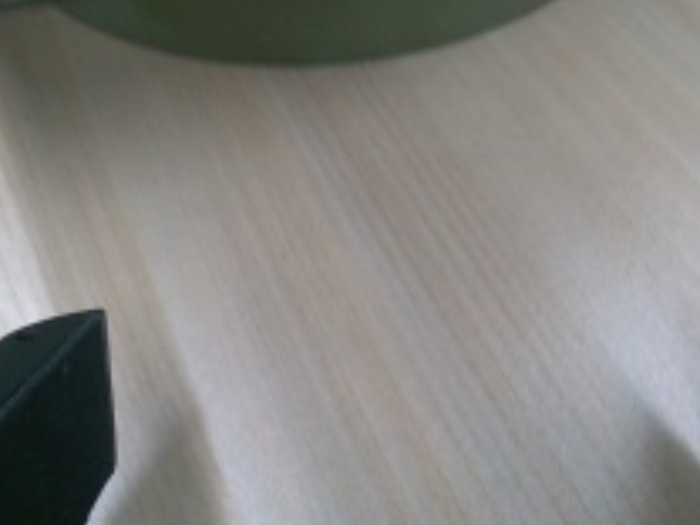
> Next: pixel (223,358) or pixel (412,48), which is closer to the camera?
pixel (223,358)
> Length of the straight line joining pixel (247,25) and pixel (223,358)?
67 mm
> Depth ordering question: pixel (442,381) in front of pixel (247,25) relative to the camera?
yes
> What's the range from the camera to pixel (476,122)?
137 mm
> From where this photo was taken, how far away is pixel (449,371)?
111 mm
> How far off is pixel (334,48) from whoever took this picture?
145 mm
